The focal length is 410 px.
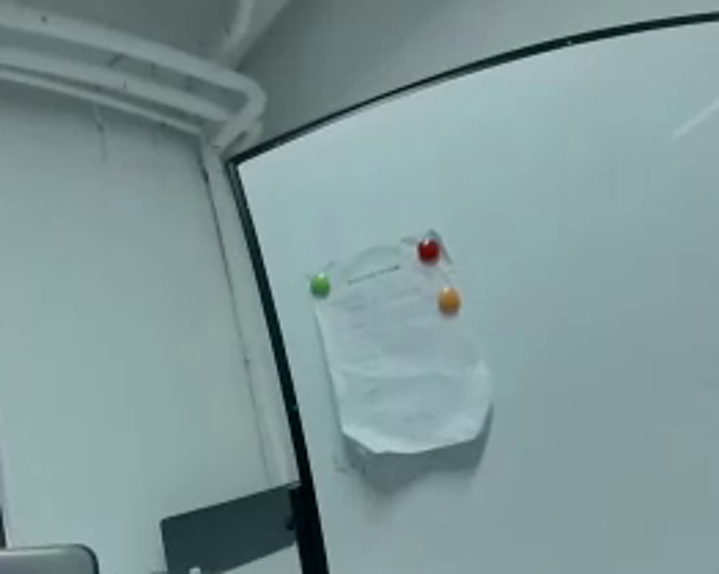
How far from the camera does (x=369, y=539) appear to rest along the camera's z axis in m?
0.544

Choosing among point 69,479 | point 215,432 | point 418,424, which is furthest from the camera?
point 215,432

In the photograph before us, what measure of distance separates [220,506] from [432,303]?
48.32 inches

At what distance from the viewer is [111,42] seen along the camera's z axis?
4.889 ft

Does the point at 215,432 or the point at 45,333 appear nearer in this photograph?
the point at 45,333

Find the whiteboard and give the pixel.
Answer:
(629, 347)

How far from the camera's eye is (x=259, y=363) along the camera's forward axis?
76.96 inches

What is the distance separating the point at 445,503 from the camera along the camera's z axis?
54.7 centimetres

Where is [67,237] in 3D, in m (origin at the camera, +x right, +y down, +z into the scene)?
(-1.157, -0.262, 1.433)

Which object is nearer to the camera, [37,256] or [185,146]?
[37,256]

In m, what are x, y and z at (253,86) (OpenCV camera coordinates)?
(-0.472, -1.059, 2.117)

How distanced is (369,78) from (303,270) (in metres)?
1.643

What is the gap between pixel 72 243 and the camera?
1.447m

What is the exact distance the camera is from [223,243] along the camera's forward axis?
2.129m

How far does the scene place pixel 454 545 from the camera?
52.8 centimetres

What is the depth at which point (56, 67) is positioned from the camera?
4.730 ft

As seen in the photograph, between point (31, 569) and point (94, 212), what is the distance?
1.865 m

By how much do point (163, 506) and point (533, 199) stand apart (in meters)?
1.513
